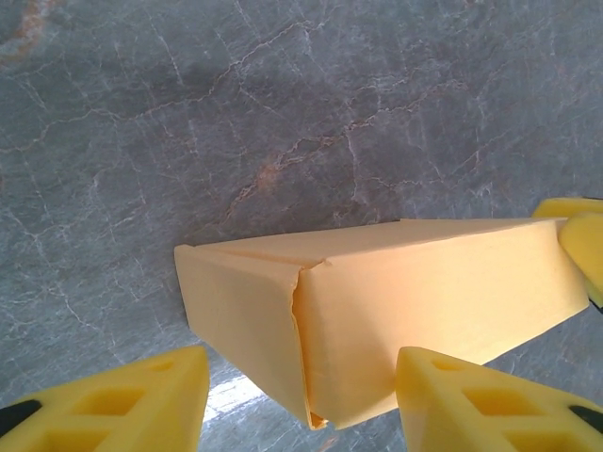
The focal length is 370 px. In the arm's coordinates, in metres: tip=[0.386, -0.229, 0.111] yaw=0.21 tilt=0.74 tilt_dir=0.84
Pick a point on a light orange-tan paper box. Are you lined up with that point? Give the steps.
Light orange-tan paper box: pixel (313, 313)
Where the gripper would land if lowered straight down: (289, 357)
Error right in the picture ≈ 0.003 m
Error up in the picture ≈ 0.014 m
Picture right, in the arm's axes = (cos(yaw), sin(yaw)) = (cos(0.21), sin(0.21)) = (0.978, 0.208)
Picture up, in the arm's axes = (-sin(yaw), cos(yaw)) = (-0.208, 0.978)
Move = error right × picture right + error up × picture up = 0.003 × (0.978, 0.208) + 0.014 × (-0.208, 0.978) = (0.000, 0.014) m
New position = tip + move = (0.386, -0.229) + (0.000, 0.014) = (0.386, -0.215) m
Distance to move = √(0.000² + 0.014²) = 0.014 m
Lined up (within 0.02 m)? 0.014 < 0.02, so yes
